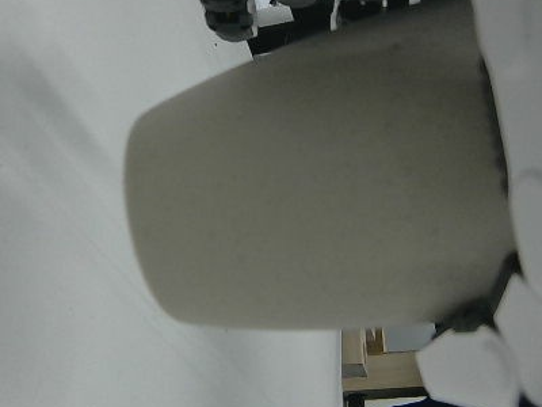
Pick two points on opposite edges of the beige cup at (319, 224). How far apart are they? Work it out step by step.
True span ≈ 5.5 cm
Edges: (286, 48), (339, 327)
Apparent span = √((339 - 286)² + (327 - 48)²) = 284 px
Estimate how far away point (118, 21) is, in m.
0.406
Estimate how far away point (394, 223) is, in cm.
10.5
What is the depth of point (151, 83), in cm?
44.7
